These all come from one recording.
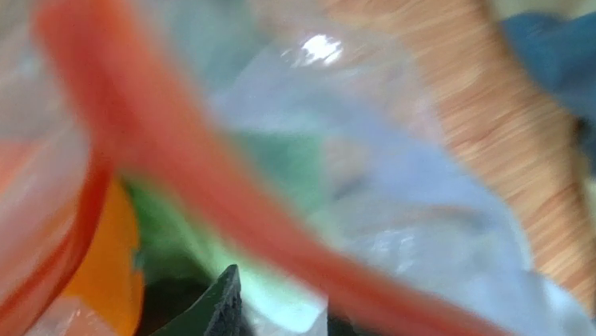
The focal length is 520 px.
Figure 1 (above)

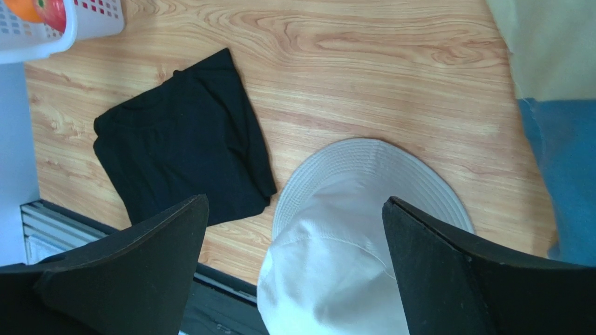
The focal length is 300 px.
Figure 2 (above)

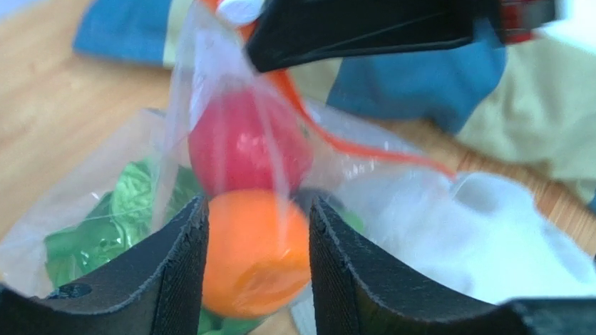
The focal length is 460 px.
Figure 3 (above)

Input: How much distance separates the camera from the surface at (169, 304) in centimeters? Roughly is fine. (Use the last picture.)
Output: Roughly 9 centimeters.
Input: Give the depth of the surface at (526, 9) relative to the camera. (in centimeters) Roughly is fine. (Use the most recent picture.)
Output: 13 centimeters from the camera.
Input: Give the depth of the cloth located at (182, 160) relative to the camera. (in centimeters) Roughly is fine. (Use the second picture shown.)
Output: The depth is 44 centimeters.
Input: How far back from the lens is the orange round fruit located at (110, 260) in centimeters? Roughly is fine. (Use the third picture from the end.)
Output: Close to 16 centimeters.
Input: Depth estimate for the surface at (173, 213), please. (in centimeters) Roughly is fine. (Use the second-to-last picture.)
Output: Its depth is about 12 centimeters.
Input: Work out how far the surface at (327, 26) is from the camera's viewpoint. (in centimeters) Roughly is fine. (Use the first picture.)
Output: It's 29 centimeters away.
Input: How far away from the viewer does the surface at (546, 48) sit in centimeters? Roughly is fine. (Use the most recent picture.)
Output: The depth is 49 centimeters.
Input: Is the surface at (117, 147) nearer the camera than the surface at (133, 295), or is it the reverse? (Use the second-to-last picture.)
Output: The surface at (133, 295) is nearer.
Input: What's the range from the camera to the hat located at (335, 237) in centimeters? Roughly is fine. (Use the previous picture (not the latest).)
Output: I'd say 25 centimeters.
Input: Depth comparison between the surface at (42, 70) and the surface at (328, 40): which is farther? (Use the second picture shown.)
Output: The surface at (42, 70) lies farther out.
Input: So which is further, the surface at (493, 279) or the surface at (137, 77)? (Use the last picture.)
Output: the surface at (137, 77)
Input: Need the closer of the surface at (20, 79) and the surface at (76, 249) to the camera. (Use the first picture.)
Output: Closer: the surface at (76, 249)
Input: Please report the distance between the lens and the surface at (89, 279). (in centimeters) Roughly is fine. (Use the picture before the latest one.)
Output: Depth: 7 centimeters.
